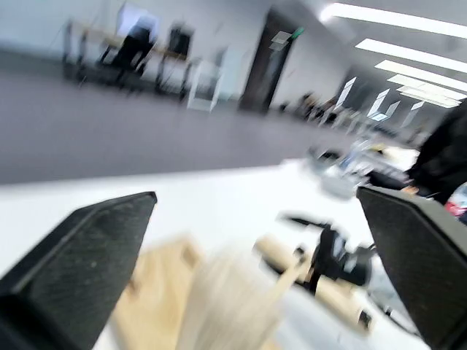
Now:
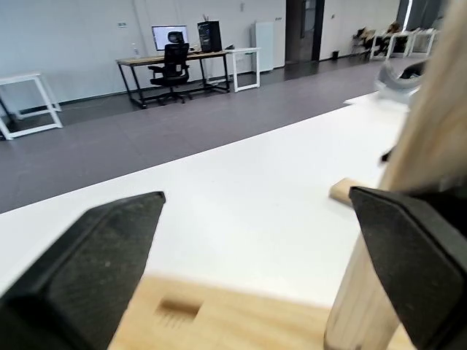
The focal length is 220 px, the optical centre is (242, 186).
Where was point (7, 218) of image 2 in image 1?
out of view
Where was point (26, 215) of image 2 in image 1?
out of view
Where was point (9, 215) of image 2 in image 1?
out of view
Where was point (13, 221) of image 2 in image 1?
out of view
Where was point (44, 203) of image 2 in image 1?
out of view
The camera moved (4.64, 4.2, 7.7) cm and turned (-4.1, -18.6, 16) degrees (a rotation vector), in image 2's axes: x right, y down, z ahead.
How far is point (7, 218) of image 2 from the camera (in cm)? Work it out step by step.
Same point in image 1: out of view, so can't triangulate
Depth by eye ≈ 36.6 cm
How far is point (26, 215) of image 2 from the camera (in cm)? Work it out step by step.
Same point in image 1: out of view, so can't triangulate
Depth by eye ≈ 37.2 cm
